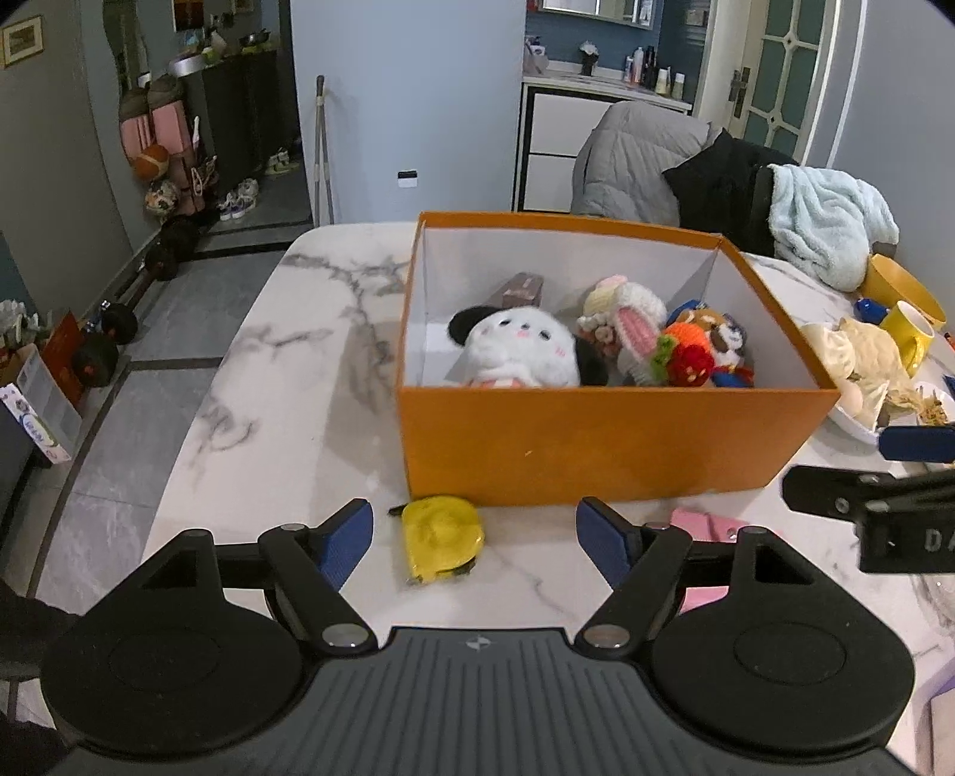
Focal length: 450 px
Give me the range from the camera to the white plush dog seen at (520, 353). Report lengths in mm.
Around 277 mm.
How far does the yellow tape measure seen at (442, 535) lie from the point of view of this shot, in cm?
Around 25.0 cm.
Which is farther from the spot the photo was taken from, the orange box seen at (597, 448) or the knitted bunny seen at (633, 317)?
The knitted bunny.
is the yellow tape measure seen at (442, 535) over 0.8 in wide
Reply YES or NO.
YES.
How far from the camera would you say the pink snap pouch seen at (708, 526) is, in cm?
Around 25.2 cm.
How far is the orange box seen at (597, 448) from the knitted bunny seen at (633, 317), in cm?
Around 12.7 cm.
